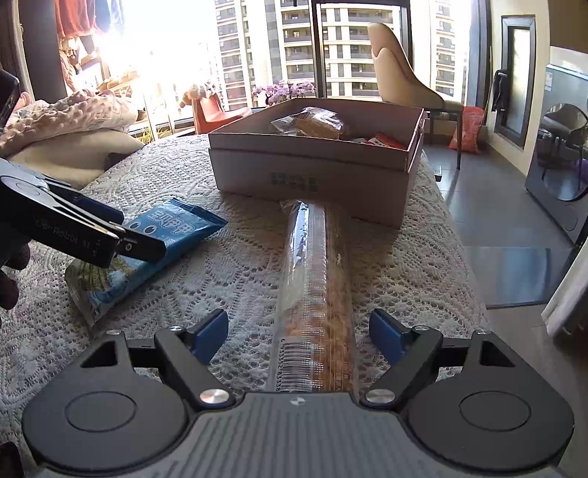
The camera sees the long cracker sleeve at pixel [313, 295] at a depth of 12.9 cm.
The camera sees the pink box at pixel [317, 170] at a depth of 23.3 cm.
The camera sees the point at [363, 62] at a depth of 189.8 cm.
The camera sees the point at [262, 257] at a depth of 21.4 cm.
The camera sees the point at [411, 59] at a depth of 170.7 cm.
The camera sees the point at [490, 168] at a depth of 155.3 cm.
